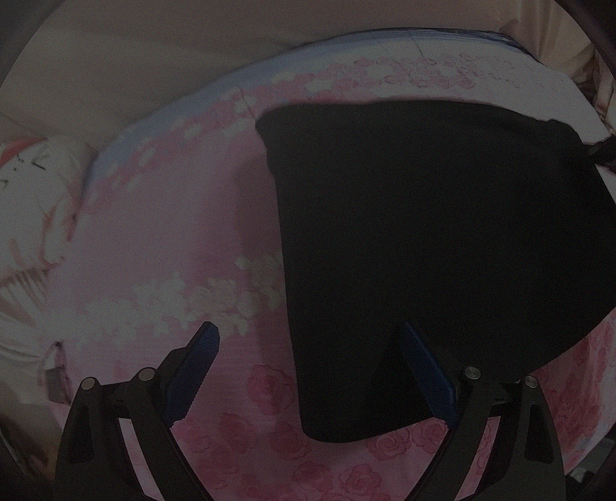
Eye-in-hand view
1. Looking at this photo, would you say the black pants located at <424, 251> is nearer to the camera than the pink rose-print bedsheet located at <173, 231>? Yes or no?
Yes
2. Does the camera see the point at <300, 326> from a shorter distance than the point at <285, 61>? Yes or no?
Yes
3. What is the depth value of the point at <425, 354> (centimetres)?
9 centimeters
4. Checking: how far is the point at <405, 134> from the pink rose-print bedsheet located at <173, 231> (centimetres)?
24 centimeters
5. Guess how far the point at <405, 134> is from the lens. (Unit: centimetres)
15 centimeters
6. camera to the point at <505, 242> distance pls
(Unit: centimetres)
12 centimeters
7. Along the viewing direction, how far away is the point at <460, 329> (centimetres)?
12 centimeters
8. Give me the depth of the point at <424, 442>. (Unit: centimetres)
12 centimeters
